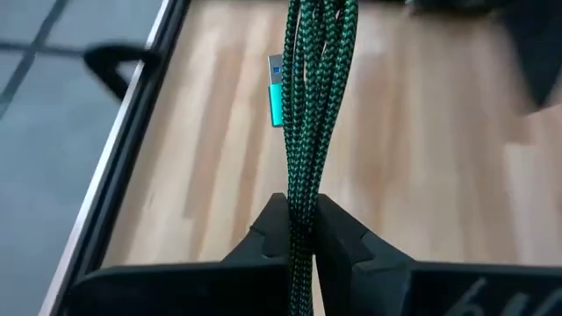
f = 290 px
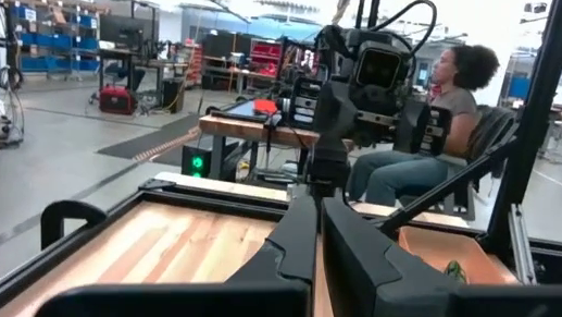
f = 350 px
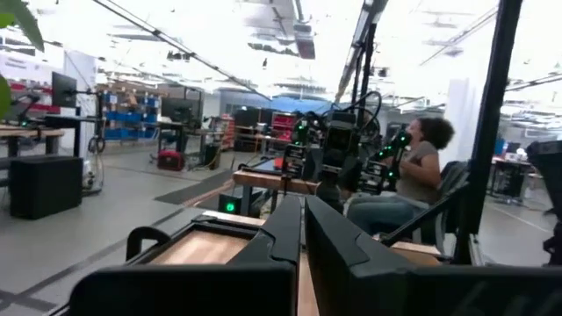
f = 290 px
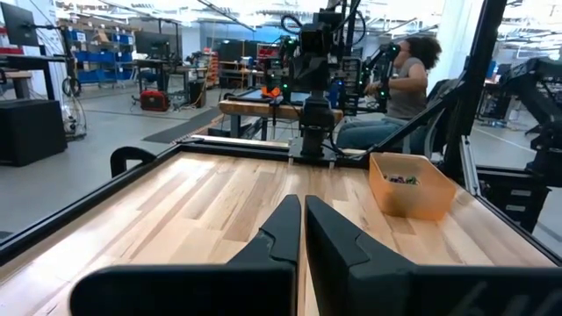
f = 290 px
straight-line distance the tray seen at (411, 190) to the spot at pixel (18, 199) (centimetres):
264.0
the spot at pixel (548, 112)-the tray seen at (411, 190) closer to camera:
tray seen at (411, 190)
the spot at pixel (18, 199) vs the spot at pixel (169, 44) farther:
spot at pixel (169, 44)
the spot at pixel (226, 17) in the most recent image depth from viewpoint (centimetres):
494.7
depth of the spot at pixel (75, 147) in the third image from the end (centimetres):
363.4
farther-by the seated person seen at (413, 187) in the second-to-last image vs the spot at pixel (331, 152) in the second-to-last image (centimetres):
132.7
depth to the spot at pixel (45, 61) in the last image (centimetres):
344.9
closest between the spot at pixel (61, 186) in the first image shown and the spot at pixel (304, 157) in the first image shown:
spot at pixel (304, 157) in the first image shown
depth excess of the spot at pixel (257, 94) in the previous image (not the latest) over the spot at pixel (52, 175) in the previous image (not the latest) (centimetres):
287.4
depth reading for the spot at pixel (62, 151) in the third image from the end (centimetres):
348.0
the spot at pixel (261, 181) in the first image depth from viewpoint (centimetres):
30.2
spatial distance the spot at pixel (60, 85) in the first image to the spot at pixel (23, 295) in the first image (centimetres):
84.9
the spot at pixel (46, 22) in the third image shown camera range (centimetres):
442.0
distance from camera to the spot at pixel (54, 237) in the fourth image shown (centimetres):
39.6
